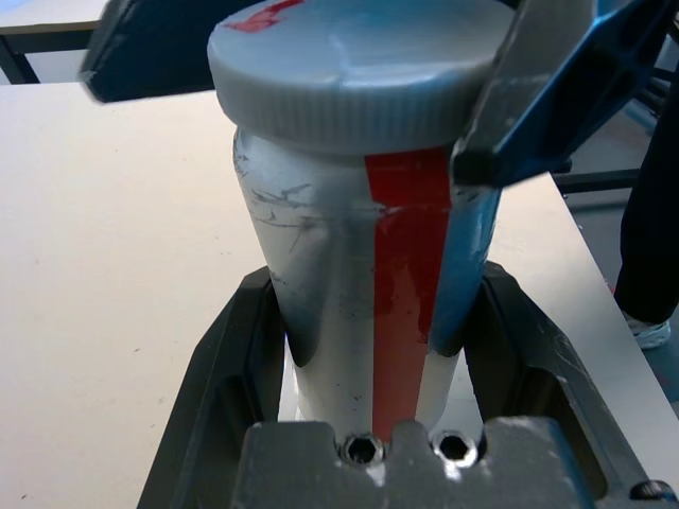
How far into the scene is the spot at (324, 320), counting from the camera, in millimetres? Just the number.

94

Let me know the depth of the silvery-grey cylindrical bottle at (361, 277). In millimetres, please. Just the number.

81

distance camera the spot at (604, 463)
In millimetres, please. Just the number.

67

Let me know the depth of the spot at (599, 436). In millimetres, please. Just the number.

70

